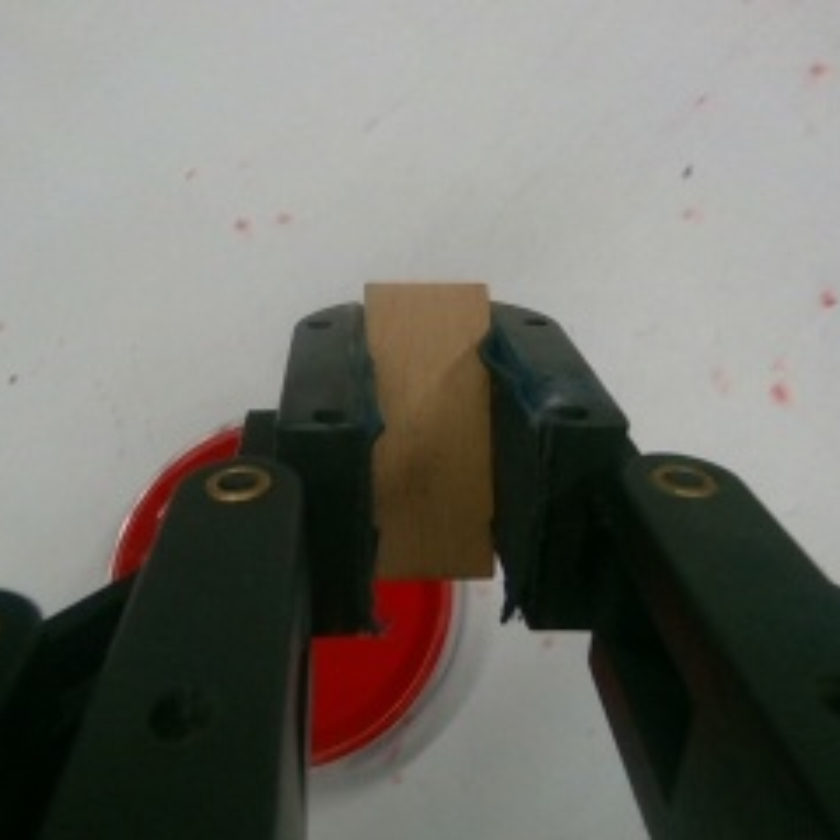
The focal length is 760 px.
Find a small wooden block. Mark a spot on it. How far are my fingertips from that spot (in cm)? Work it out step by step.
Where the fingertips would meet: at (415, 387), depth ≈ 10.8 cm
Small wooden block: at (425, 316), depth ≈ 10.1 cm
Ahead = object depth - fingertip depth = 10.1 - 10.8 = -0.7 cm
Right of the fingertips ≈ 0.1 cm
Down from the fingertips ≈ -0.9 cm
Distance = sqrt(ahead^2 + right^2 + down^2) = sqrt((-0.7)^2 + 0.1^2 + (-0.9)^2) = 1.1 cm
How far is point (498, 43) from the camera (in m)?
0.224
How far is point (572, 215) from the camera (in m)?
0.205
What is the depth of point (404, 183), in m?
0.212
